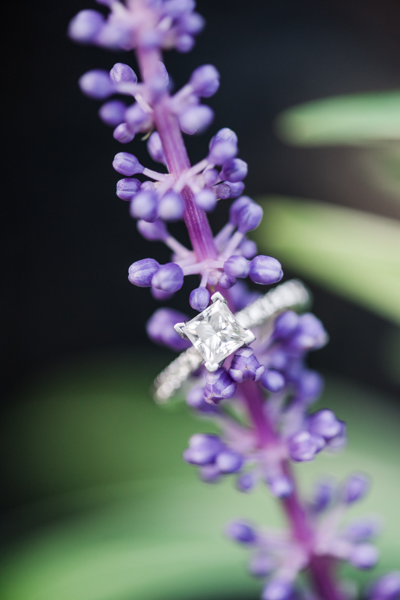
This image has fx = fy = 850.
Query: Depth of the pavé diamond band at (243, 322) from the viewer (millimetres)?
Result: 90 millimeters.
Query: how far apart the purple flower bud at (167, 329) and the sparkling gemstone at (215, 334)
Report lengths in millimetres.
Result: 13 millimeters.
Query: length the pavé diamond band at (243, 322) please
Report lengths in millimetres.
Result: 20 millimeters.
